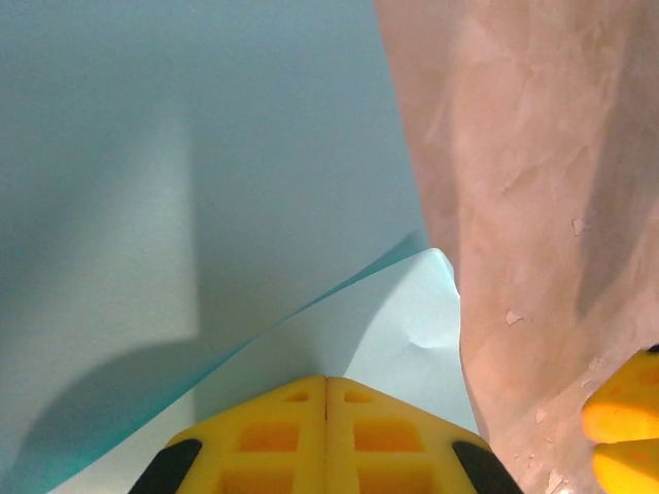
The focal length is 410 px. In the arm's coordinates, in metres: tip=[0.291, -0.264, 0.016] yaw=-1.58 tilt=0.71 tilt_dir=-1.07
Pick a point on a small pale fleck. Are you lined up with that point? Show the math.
Small pale fleck: at (513, 318)
Spot straight below the gripper: (320, 394)
Error right in the image ≈ 0.081 m
Error up in the image ≈ 0.005 m
Image right, in the arm's axes = (cos(yaw), sin(yaw)) = (cos(-1.58), sin(-1.58)) = (-0.009, -1.000)
Image up, in the arm's axes = (-sin(yaw), cos(yaw)) = (1.000, -0.009)
Move = error right · image right + error up · image up = 0.081 · (-0.009, -1.000) + 0.005 · (1.000, -0.009) = (0.004, -0.081) m
Goal = tip + move = (0.291, -0.264) + (0.004, -0.081) = (0.295, -0.345) m
Length of the move = √(0.004² + (-0.081)²) = 0.081 m
Lined up (within 0.02 m)? 0.081 ≥ 0.02, so no
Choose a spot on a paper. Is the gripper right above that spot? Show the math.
Paper: at (385, 333)
Spot straight below the gripper: (320, 394)
Error right in the image ≈ 0.020 m
Error up in the image ≈ 0.012 m
Image right, in the arm's axes = (cos(yaw), sin(yaw)) = (cos(-1.58), sin(-1.58)) = (-0.009, -1.000)
Image up, in the arm's axes = (-sin(yaw), cos(yaw)) = (1.000, -0.009)
Move = error right · image right + error up · image up = 0.020 · (-0.009, -1.000) + 0.012 · (1.000, -0.009) = (0.012, -0.020) m
Goal = tip + move = (0.291, -0.264) + (0.012, -0.020) = (0.303, -0.284) m
Length of the move = √(0.012² + (-0.020)²) = 0.023 m
Lined up (within 0.02 m)? 0.023 ≥ 0.02, so no
